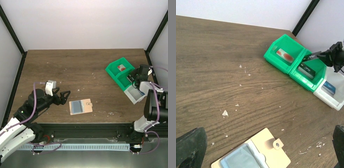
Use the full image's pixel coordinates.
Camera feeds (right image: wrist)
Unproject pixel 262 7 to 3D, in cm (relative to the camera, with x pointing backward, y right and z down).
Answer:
(-67.9, 1.3, -37.8)

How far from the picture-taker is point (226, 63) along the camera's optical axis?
474 mm

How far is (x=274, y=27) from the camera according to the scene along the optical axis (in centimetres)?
82.4

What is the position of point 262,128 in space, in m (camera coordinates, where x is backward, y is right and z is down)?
(-0.369, 0.006, 0.119)

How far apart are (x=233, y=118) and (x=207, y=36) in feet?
1.117

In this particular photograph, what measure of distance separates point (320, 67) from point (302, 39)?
356 millimetres

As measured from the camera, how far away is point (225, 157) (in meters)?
0.284

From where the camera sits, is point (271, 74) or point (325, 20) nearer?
point (271, 74)

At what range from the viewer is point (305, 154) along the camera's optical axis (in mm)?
367

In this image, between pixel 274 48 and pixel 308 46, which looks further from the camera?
pixel 308 46

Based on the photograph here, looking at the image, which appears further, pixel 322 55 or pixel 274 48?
pixel 274 48

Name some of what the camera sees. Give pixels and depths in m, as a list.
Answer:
- red-and-white card (284,55): 0.648 m
- blue card (329,87): 0.616 m
- tray (274,61): 0.539 m

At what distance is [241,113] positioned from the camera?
1.229 ft

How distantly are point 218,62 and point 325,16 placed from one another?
0.670 metres

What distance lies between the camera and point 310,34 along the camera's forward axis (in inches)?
33.64

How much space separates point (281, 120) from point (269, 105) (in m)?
0.057

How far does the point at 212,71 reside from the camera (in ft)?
1.406

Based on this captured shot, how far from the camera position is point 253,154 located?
30.6 centimetres
